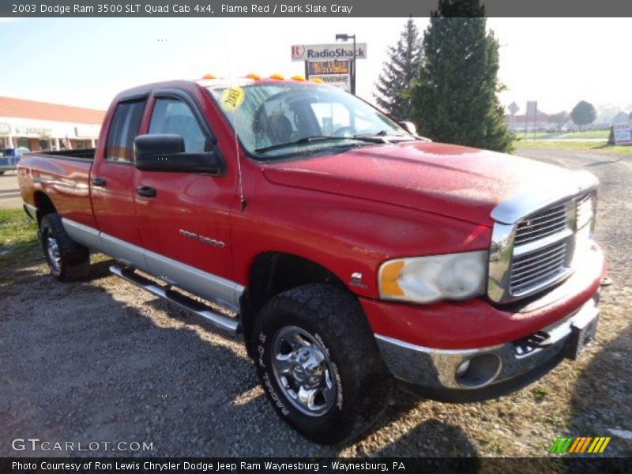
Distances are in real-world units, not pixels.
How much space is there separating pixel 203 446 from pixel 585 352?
266cm

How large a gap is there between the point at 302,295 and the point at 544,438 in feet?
4.95

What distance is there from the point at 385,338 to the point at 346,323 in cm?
21

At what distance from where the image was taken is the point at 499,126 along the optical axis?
14906 mm

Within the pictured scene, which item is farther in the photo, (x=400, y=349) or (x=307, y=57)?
(x=307, y=57)

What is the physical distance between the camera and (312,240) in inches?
89.6

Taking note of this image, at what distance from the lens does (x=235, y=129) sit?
2.77 meters

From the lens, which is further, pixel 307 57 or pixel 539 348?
pixel 307 57

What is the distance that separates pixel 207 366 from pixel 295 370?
1130 mm

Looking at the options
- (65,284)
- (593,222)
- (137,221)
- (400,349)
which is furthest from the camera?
(65,284)

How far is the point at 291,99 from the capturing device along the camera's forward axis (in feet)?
10.8

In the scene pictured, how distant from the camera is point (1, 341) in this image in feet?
13.1

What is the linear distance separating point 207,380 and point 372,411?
4.51 feet

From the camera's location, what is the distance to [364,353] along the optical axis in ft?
7.11

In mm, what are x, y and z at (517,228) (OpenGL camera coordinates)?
(884, 36, -2020)

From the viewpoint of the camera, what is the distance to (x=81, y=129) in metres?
45.7

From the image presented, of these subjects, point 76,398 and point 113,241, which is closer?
point 76,398

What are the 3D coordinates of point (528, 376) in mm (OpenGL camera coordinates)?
(988, -649, -2148)

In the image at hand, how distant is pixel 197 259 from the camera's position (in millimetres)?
3074

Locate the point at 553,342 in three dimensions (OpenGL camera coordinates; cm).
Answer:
(109, -48, -212)

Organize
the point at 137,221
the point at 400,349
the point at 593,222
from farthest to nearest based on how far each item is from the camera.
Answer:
1. the point at 137,221
2. the point at 593,222
3. the point at 400,349

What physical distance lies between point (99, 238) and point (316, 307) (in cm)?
288

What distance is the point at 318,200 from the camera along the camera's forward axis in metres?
2.35
